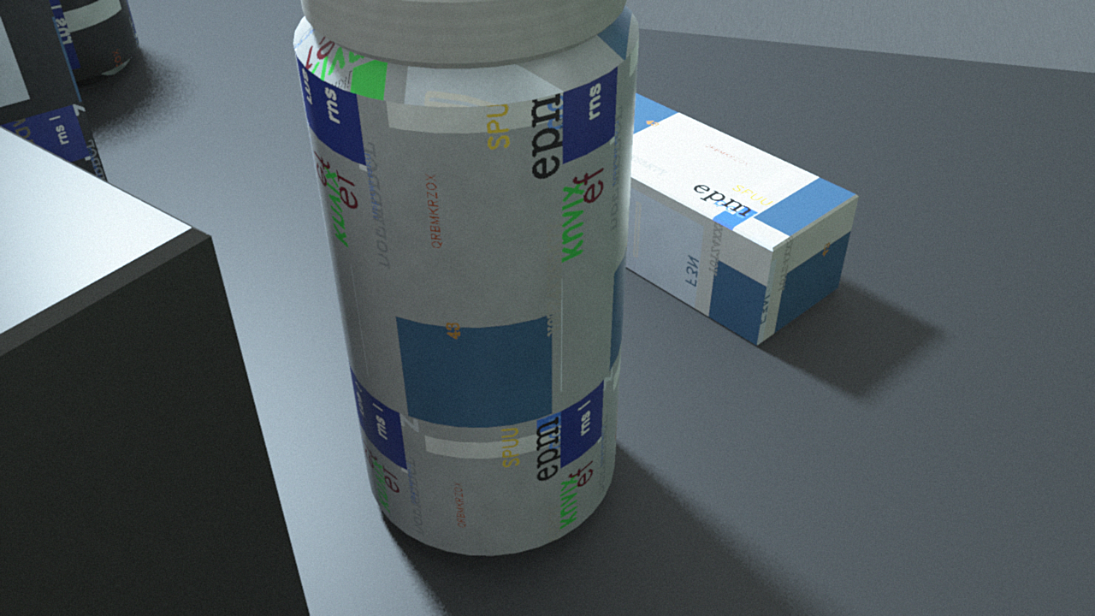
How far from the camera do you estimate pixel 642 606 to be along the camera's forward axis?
9.91 inches

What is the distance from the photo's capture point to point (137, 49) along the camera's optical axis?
1.636 feet

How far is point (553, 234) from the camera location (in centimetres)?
20.0

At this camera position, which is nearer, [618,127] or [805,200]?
[618,127]

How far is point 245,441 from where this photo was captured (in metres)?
0.195

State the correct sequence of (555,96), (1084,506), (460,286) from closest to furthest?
(555,96) → (460,286) → (1084,506)

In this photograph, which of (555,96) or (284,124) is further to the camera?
(284,124)

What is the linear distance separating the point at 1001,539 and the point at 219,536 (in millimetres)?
200

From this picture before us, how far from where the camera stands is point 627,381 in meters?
0.317

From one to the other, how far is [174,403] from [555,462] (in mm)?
97

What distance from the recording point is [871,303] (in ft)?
1.140

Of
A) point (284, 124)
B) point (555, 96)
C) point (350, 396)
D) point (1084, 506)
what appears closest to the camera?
point (555, 96)

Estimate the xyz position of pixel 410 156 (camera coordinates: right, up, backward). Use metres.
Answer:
(-0.025, 0.028, -0.185)

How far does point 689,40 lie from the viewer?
0.519 metres

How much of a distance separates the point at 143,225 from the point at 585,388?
0.107 m

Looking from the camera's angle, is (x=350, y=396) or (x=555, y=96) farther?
(x=350, y=396)

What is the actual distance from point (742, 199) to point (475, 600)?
155mm

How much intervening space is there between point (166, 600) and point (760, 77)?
1.252 ft

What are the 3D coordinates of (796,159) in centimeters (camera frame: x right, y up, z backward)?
(10.6, 6.3, -42.4)

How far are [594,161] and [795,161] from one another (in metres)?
0.248

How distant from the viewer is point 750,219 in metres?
0.317

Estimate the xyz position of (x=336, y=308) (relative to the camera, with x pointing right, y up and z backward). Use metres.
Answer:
(-0.073, 0.000, -0.346)

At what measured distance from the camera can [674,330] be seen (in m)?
0.336
